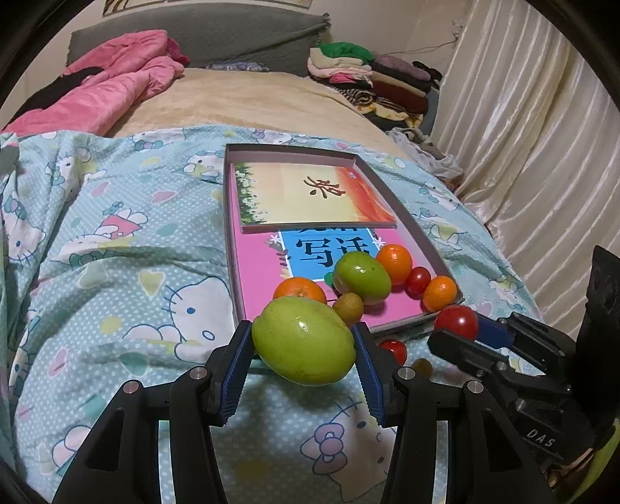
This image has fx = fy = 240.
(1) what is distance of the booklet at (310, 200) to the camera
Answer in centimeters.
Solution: around 28.8 centimeters
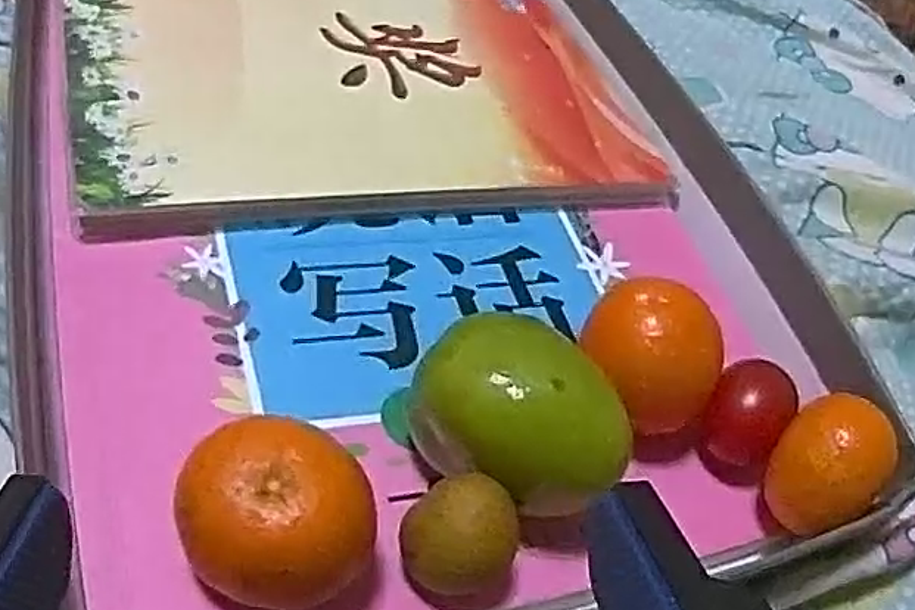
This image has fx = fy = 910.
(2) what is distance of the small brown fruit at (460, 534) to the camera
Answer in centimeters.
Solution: around 18.1 centimeters
